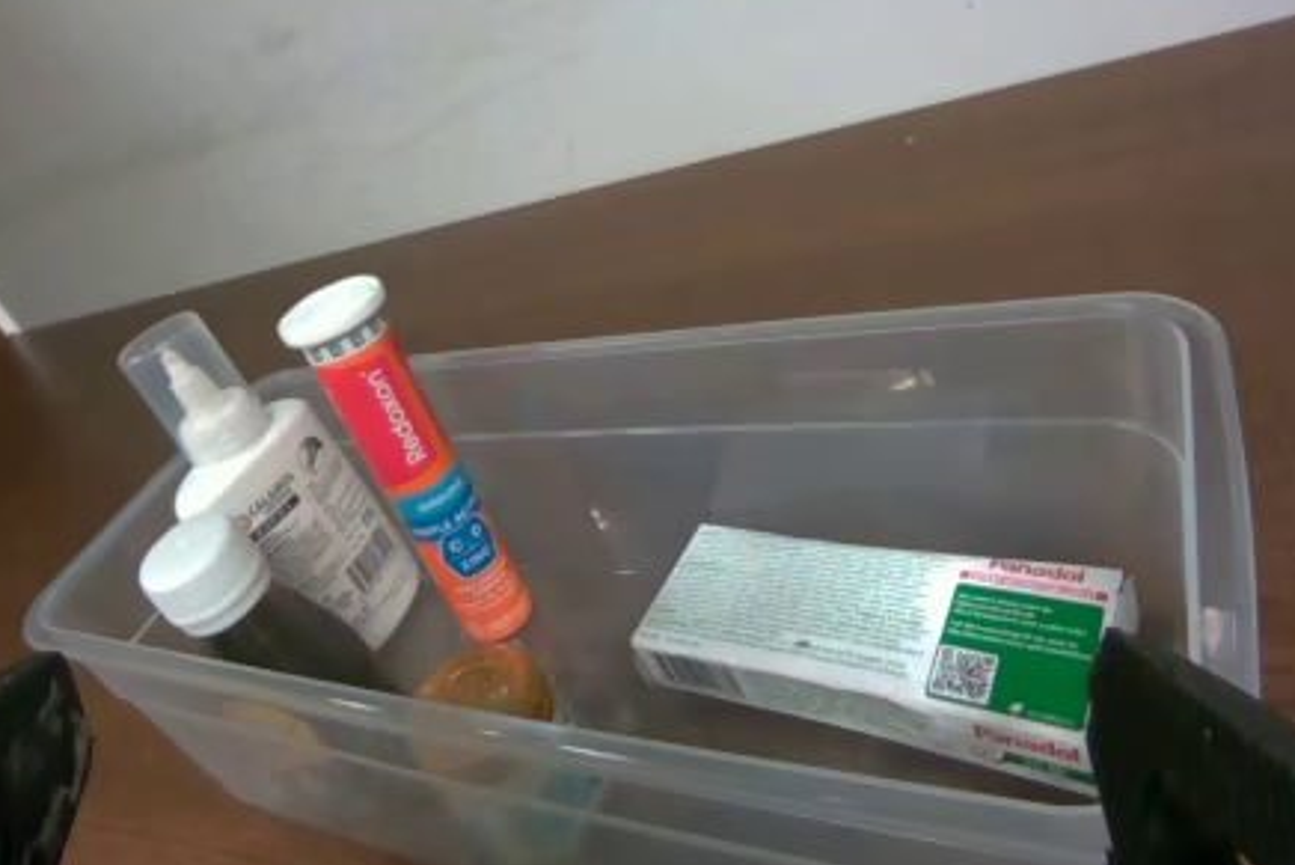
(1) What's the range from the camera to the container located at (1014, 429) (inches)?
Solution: Close to 9.9 inches.
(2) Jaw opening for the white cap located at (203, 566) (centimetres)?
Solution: Close to 2.9 centimetres.
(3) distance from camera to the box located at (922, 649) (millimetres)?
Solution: I'd estimate 238 millimetres.
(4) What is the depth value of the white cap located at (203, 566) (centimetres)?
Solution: Somewhere near 25.8 centimetres.
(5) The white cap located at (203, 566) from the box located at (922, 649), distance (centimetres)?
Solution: approx 18.7 centimetres
